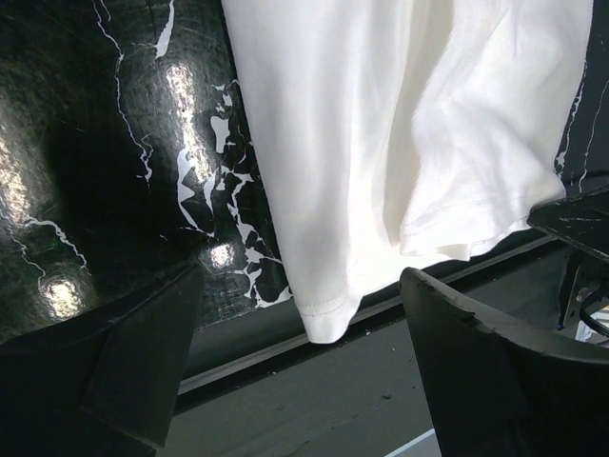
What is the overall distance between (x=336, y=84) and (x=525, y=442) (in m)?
0.133

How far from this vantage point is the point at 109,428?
0.271 feet

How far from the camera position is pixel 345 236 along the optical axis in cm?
16.9

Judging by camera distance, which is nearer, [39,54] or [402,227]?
[39,54]

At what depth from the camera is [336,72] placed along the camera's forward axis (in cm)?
15.0

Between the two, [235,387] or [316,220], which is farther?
[235,387]

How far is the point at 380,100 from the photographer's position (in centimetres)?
16.4

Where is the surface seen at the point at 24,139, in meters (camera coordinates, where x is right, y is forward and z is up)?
(-0.093, 0.122, 0.031)

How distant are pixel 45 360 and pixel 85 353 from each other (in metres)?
0.011

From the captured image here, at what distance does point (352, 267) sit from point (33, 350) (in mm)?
136

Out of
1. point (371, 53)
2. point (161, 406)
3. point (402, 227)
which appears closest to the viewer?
point (161, 406)

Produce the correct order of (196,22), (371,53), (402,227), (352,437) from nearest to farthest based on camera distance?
(196,22) → (371,53) → (402,227) → (352,437)

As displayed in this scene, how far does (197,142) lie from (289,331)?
111mm

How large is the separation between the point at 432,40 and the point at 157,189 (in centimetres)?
13.7

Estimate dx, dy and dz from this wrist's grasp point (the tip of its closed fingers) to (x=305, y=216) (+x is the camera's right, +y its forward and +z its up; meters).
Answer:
(0.002, 0.011, 0.026)

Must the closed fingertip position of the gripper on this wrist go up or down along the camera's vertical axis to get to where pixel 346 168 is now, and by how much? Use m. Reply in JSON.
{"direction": "up", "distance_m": 0.047}

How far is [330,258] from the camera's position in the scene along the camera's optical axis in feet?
0.541

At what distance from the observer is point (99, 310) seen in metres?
0.096

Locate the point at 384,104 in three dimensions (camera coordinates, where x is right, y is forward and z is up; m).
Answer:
(0.035, 0.165, 0.057)

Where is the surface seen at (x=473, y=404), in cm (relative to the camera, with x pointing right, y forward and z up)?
(4.0, 8.8, -4.1)

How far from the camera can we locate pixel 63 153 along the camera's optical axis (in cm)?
12.8

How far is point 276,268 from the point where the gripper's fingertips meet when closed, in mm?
35

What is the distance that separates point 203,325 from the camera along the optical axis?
175mm

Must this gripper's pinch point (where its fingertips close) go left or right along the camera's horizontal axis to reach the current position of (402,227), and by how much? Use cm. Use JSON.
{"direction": "right", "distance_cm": 5.0}

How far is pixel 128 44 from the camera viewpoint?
0.410ft

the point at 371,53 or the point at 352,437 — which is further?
the point at 352,437

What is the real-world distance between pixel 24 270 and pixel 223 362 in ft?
0.319
